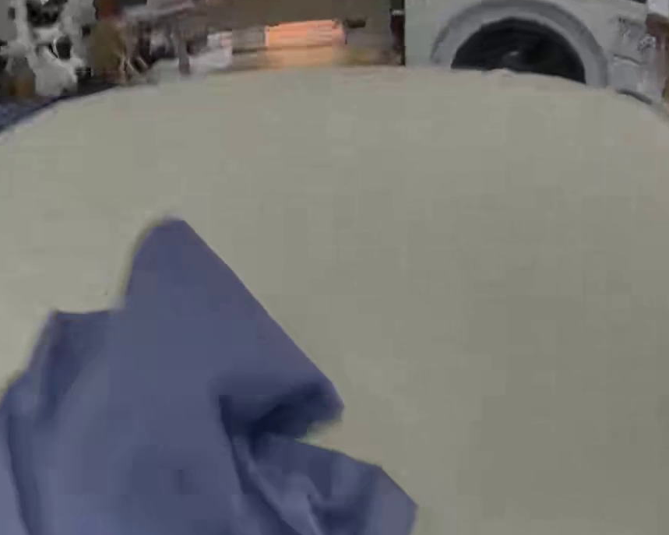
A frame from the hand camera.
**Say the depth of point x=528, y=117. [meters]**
0.426m

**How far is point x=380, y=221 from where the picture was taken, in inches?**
10.0in

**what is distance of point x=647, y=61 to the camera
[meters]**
0.880m

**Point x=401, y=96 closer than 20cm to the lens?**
Nope

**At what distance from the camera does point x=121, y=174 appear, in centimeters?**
37.8cm

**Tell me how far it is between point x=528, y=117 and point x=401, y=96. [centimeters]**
14.6cm

